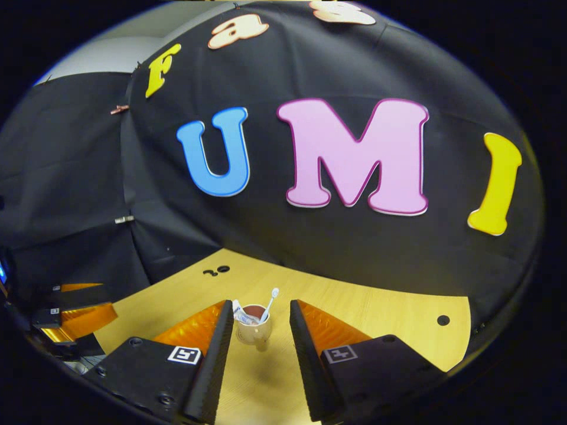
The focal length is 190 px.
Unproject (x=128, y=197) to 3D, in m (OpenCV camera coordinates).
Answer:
(-0.744, -0.091, 0.690)

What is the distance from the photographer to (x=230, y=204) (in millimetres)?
614

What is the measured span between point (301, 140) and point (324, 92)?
0.16 meters

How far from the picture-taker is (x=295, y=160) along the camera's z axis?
19.09 inches

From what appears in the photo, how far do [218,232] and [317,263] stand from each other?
389mm

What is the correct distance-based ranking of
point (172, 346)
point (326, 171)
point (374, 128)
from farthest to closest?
point (326, 171) → point (374, 128) → point (172, 346)

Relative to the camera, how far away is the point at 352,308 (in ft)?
1.55

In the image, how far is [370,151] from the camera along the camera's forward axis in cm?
39.5

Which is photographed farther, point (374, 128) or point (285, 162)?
point (285, 162)

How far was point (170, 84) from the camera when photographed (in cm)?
42.9

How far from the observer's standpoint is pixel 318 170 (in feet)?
1.53

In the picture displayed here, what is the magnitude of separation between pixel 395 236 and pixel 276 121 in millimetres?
476

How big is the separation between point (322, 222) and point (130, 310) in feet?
2.11

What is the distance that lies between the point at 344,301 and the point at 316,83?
2.272 ft

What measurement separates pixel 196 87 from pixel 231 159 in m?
0.32

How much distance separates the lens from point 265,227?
61.6 cm

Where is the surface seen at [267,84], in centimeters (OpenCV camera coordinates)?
(-3.0, -40.0, 40.9)

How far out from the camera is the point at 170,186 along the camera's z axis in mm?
657

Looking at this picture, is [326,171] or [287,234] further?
[287,234]

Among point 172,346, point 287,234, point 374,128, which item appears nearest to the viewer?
point 172,346

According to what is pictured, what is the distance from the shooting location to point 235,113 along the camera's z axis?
0.46 metres

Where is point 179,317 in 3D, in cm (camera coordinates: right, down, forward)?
(-25.7, 30.6, 35.9)
